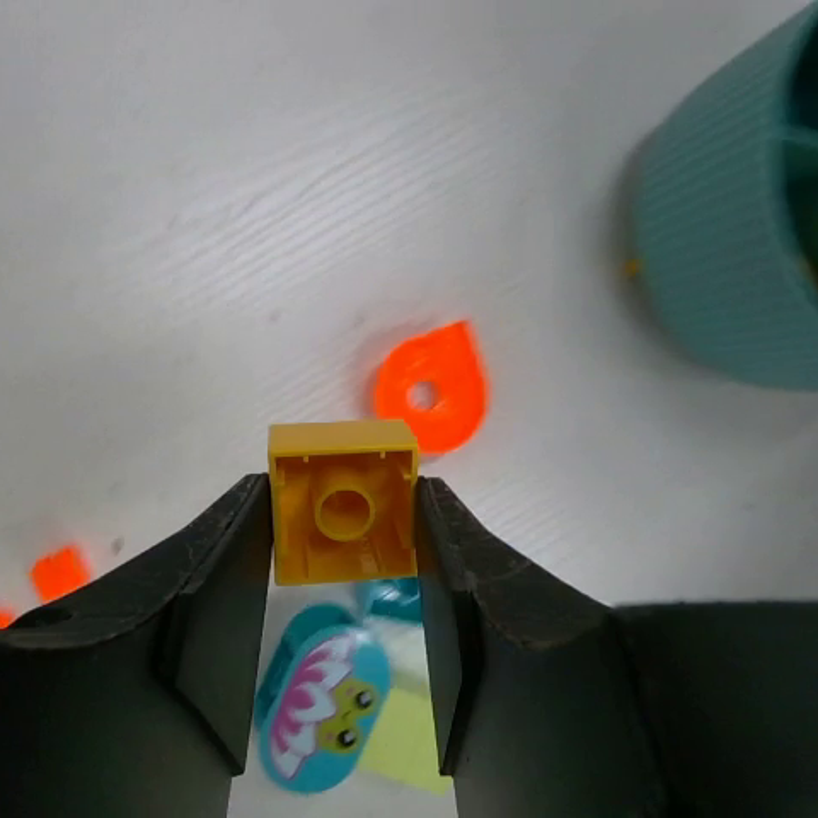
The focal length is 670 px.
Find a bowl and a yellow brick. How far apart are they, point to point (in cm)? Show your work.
Bowl: at (721, 220), depth ≈ 24.5 cm
Yellow brick: at (343, 483), depth ≈ 14.8 cm
Gap in the image plane ≈ 16.2 cm
Depth gap = 24.5 - 14.8 = 9.7 cm
Total distance = √(gap in the image plane² + depth gap²) = √(16.2² + 9.7²) = 18.9 cm
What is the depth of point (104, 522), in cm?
25.2
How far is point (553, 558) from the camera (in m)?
0.297
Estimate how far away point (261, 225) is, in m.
0.266
